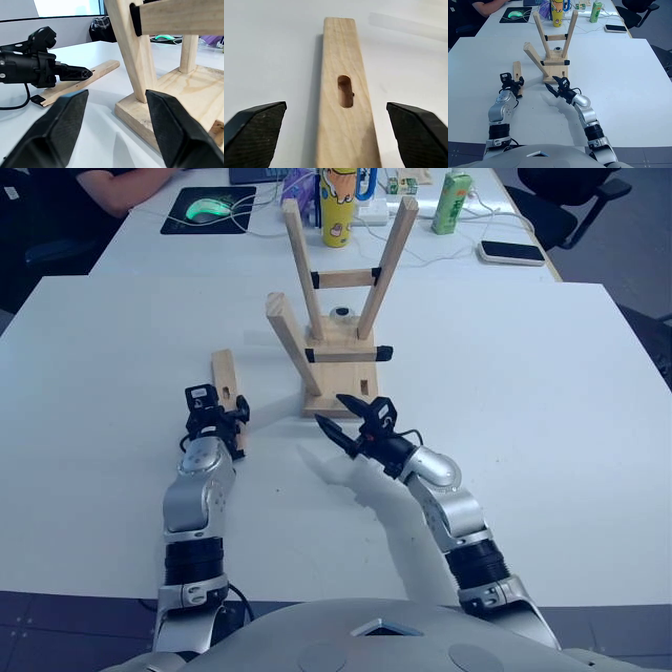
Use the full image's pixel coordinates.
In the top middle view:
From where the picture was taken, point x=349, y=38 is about 142 mm away.
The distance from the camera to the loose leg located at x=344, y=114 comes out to 90 mm.
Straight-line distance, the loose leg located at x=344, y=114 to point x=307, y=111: 35 mm.
